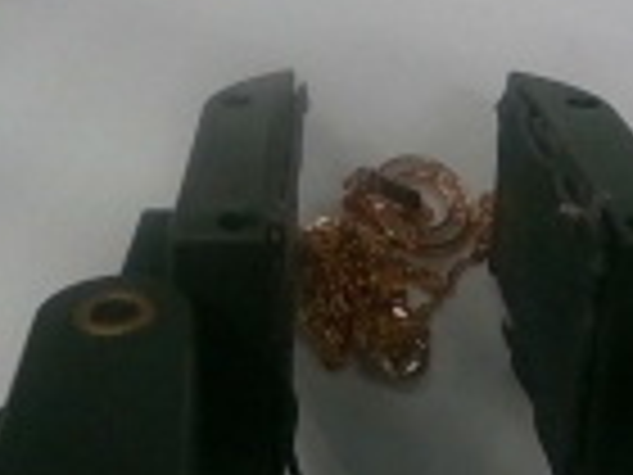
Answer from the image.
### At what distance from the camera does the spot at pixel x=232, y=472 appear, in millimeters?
79 mm

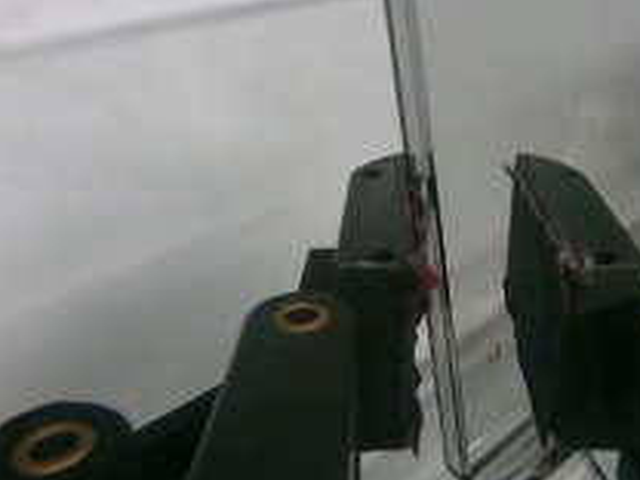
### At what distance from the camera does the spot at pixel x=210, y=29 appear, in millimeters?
204 mm

